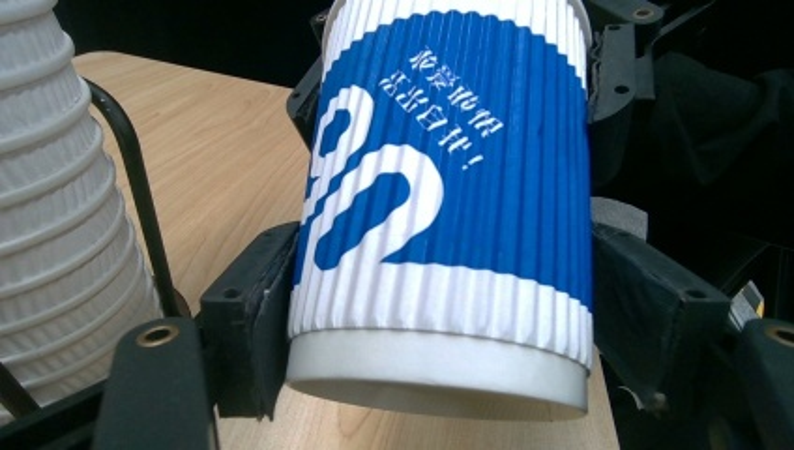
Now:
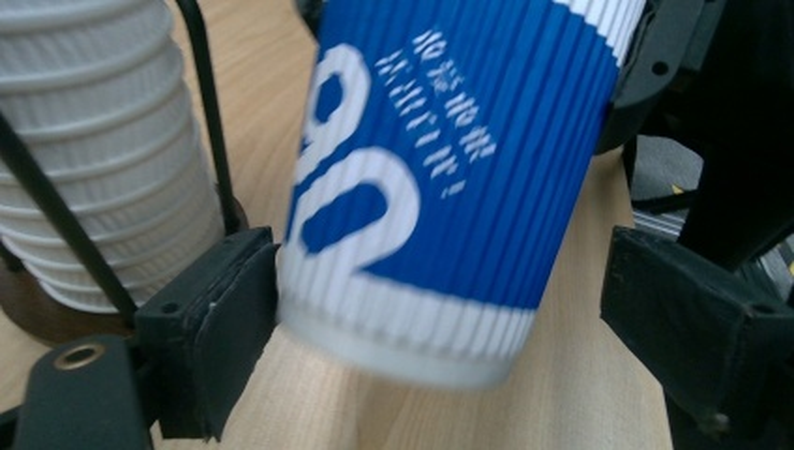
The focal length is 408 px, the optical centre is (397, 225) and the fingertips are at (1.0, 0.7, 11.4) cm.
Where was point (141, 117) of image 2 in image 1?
[75, 226]
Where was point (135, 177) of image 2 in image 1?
[68, 286]
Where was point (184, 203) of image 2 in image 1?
[121, 302]
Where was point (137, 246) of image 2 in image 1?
[58, 362]
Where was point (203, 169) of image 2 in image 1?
[140, 267]
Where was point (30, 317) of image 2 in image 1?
out of view
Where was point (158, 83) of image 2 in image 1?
[90, 193]
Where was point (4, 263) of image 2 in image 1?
out of view
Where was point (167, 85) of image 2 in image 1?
[100, 193]
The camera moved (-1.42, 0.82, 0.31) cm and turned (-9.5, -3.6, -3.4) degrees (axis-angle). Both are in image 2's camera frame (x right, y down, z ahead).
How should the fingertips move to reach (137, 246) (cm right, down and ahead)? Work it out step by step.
Same point in image 1: (58, 362)
Lens distortion: small
Without the rotation = (58, 362) rotated by (9.5, 3.6, 3.4) degrees = (105, 268)
Parallax in x = 105 - 137 = -32 px
Pixels from centre = 105 - 397 = -292 px
Depth = (focal length * move right - pixels from centre * move ahead) / parallax = (408 * (-1.42) - (-292) * 0.31) / (-32) = (-579.36 - (-90.52)) / (-32) = -488.84 / (-32) = 15.3 cm
Right of the camera = (x - centre x) * depth / focal length = (137 - 397) * 15.3 / 408 = -9.8 cm
Down from the camera = (y - centre y) * depth / focal length = (246 - 225) * 15.3 / 408 = 0.8 cm
Offset = (right, down, depth) - fingertips = (-9.8, 0.8, 15.3) - (1.0, 0.7, 11.4) = (-10.8, 0.1, 3.9) cm
Would closing now pinch that exact spot? no
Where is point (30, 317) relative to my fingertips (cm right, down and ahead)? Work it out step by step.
Same point in image 1: out of view, so can't triangulate
Estimated depth ≈ 16.9 cm
Right of the camera ≈ -15.4 cm
Down from the camera ≈ 3.9 cm
Offset = (right, down, depth) - fingertips = (-15.4, 3.9, 16.9) - (1.0, 0.7, 11.4) = (-16.4, 3.2, 5.5) cm
Would closing now pinch that exact spot? no
